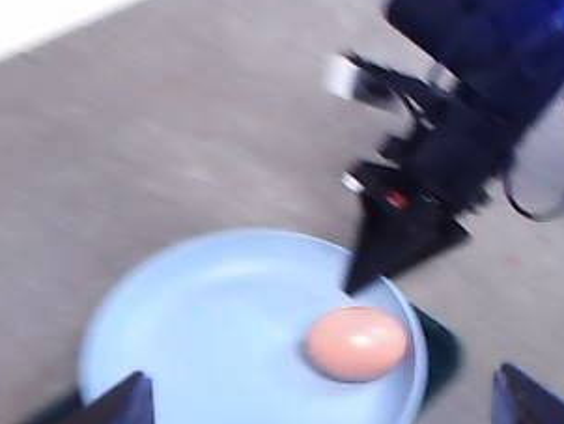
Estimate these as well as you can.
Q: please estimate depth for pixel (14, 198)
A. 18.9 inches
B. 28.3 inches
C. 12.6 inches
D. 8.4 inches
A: B
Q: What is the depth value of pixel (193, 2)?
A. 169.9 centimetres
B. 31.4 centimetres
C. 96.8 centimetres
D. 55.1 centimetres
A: C
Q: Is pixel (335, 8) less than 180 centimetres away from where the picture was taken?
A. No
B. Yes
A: B
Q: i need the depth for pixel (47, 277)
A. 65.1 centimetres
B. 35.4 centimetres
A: A
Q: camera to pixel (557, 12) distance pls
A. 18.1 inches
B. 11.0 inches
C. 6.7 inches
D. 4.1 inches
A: A
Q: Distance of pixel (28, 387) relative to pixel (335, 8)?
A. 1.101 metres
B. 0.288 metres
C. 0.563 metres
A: C
